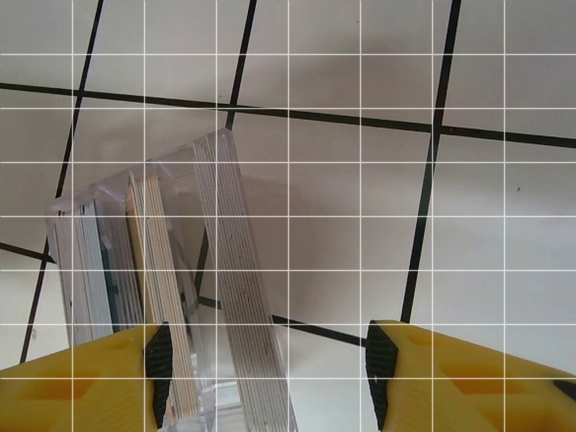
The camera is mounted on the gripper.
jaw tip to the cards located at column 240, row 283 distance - 3.1 centimetres
